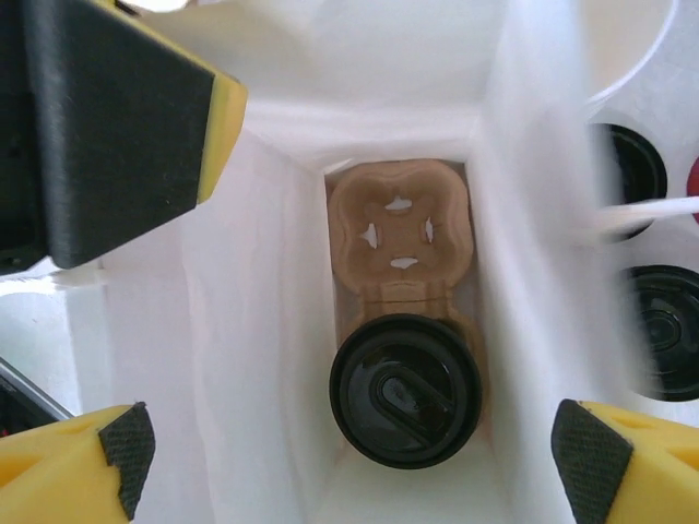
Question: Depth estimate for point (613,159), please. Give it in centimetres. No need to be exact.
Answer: 32 centimetres

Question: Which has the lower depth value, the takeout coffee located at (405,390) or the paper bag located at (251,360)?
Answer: the paper bag

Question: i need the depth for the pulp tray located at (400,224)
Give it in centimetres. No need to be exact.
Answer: 36 centimetres

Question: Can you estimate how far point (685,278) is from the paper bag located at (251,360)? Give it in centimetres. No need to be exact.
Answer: 29 centimetres

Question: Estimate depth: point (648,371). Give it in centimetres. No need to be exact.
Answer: 30 centimetres

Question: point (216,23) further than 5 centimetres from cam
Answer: yes

